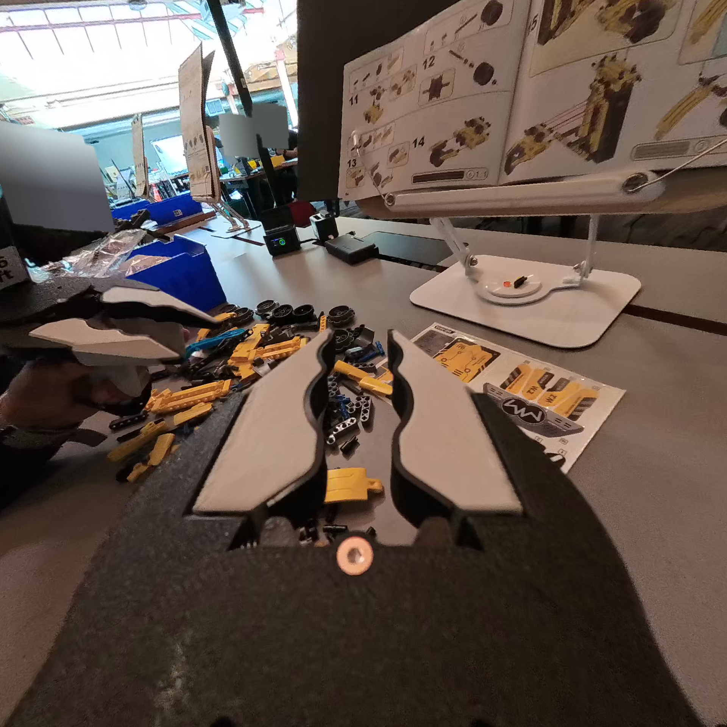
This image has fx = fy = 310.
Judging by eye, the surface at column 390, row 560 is 52 millimetres from the camera.
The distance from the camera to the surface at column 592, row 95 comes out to 197 millimetres.
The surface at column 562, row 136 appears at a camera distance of 212 millimetres.
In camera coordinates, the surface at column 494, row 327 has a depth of 334 millimetres.
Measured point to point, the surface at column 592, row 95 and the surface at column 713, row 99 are 60 millimetres apart.
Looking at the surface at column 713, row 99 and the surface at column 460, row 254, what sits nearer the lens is the surface at column 713, row 99.
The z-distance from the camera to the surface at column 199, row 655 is 42 millimetres.
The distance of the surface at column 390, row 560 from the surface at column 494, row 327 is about 323 millimetres.
